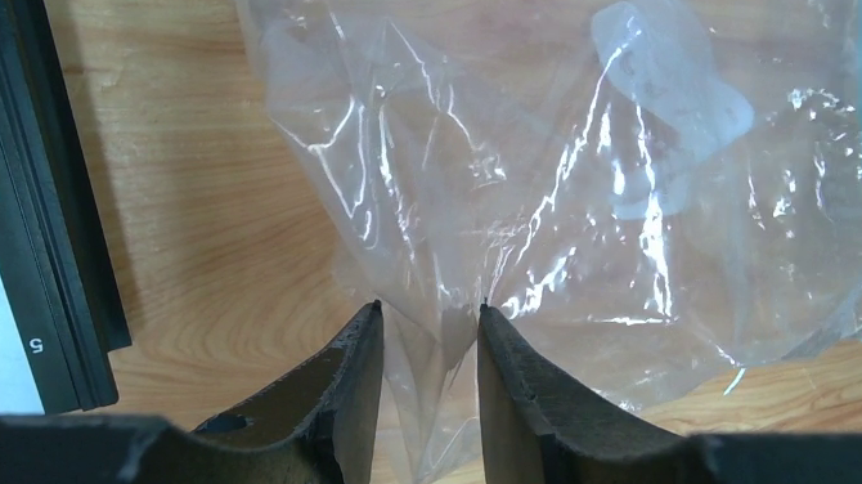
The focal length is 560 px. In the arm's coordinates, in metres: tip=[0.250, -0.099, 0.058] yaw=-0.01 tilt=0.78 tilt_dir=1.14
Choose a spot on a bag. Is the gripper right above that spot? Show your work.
Bag: at (628, 137)
Where the gripper would land: (376, 273)
Error right in the picture ~ 0.107 m
Error up in the picture ~ 0.049 m
Picture right, in the arm's axes = (cos(yaw), sin(yaw)) = (cos(-0.01), sin(-0.01)) = (1.000, -0.010)
Picture up, in the arm's axes = (-sin(yaw), cos(yaw)) = (0.010, 1.000)
Move = error right * picture right + error up * picture up = 0.107 * (1.000, -0.010) + 0.049 * (0.010, 1.000) = (0.107, 0.048) m
Goal = tip + move = (0.250, -0.099) + (0.107, 0.048) = (0.357, -0.051) m
Length of the move = sqrt(0.107**2 + 0.048**2) = 0.117 m
Lined up (within 0.02 m)? 0.117 >= 0.02, so no
